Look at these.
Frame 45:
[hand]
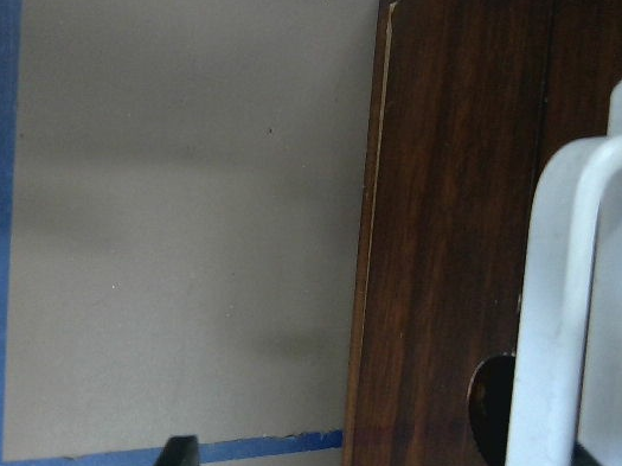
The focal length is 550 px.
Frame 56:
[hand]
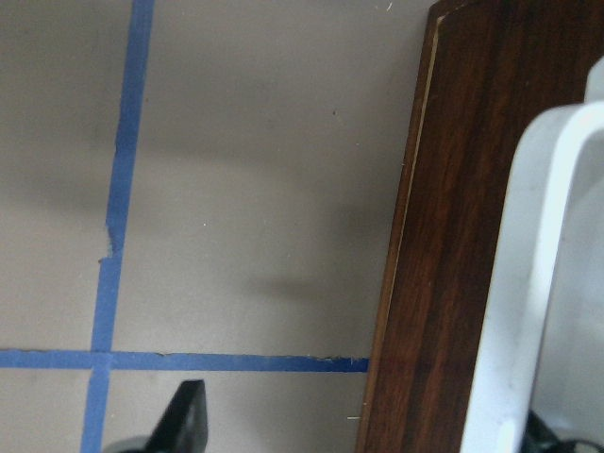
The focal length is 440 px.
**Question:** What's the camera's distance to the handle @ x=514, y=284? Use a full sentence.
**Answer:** In this image, the depth of the handle @ x=514, y=284 is roughly 0.116 m.

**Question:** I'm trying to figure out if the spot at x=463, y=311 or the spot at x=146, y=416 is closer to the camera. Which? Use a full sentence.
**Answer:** Checking the spot at x=463, y=311 against the spot at x=146, y=416, the one with less depth is the spot at x=463, y=311.

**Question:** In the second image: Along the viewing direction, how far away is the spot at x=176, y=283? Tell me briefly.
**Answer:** The spot at x=176, y=283 sits 0.238 m from the camera.

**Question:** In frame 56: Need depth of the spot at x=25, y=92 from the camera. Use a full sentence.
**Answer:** Seen from the camera, the spot at x=25, y=92 lies at a depth of 0.203 m.

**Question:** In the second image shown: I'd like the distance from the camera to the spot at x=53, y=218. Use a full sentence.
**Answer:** Seen from the camera, the spot at x=53, y=218 lies at a depth of 0.214 m.

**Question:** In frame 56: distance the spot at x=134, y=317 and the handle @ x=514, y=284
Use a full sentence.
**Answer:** The direct distance between the spot at x=134, y=317 and the handle @ x=514, y=284 works out to 0.191 m.

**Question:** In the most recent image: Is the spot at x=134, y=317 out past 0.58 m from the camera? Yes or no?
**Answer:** No

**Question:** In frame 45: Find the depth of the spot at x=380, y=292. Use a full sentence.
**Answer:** From the lens, the spot at x=380, y=292 is about 0.255 m away.

